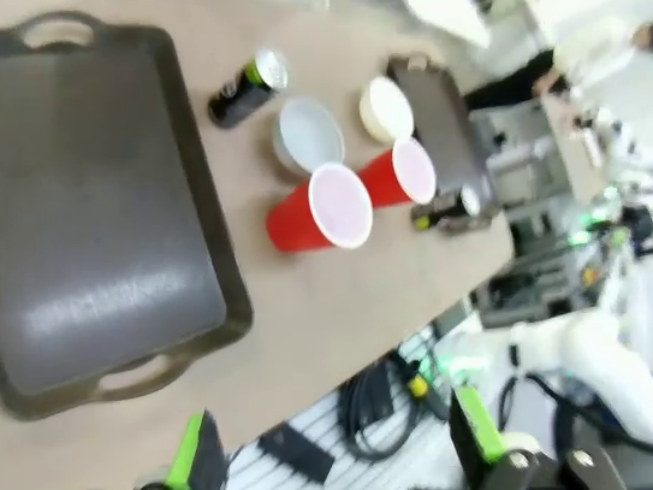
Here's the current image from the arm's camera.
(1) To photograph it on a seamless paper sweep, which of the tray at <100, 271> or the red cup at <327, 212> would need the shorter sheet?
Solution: the red cup
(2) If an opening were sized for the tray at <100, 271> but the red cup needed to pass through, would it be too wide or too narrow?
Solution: too wide
